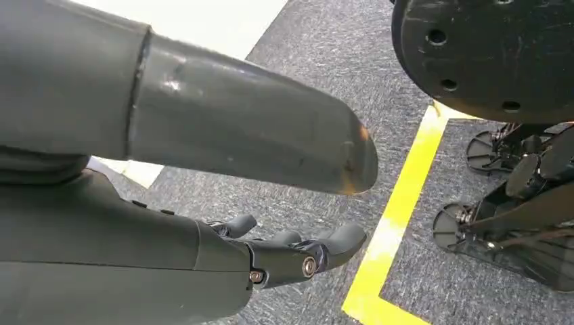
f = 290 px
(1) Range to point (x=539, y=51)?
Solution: 4.6 in
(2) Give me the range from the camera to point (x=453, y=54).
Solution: 5.4 in
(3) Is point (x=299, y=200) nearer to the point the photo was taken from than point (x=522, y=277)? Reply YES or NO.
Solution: NO
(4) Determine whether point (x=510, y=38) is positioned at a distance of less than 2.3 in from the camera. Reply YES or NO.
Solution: NO
